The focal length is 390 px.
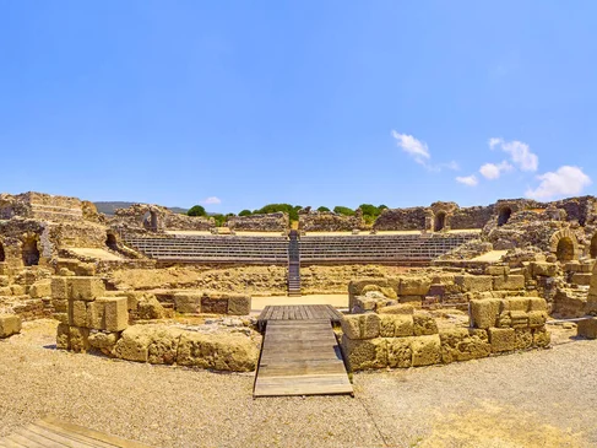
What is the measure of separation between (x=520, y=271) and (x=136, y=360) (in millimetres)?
13108

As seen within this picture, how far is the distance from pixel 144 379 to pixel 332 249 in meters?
16.9

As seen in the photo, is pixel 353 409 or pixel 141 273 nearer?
pixel 353 409

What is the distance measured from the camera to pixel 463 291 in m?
13.3

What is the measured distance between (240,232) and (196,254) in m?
9.20

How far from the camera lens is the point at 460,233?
25.2 m

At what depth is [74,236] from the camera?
70.0 feet

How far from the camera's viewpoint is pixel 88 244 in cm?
2225

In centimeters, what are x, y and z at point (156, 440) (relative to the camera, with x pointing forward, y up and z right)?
(494, -274, -181)

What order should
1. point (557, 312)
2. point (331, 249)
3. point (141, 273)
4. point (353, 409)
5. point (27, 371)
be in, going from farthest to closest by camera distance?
1. point (331, 249)
2. point (141, 273)
3. point (557, 312)
4. point (27, 371)
5. point (353, 409)

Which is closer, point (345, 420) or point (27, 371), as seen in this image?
point (345, 420)

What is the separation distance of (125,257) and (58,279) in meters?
13.4

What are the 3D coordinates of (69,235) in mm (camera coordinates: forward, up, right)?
(20989, -606, -12427)

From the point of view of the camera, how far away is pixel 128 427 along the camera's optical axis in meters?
5.21

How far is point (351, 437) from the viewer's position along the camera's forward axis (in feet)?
16.6

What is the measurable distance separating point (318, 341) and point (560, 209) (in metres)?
21.8

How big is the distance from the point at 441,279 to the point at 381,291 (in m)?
2.49

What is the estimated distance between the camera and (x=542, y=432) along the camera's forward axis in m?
5.17

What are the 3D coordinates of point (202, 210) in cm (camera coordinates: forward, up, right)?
(4724, 161, -1159)

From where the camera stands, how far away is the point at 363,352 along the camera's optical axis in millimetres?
7503

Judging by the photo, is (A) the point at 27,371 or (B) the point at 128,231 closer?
(A) the point at 27,371

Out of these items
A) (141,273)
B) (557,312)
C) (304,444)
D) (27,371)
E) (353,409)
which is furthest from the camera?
(141,273)

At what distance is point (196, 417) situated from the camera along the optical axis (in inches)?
219
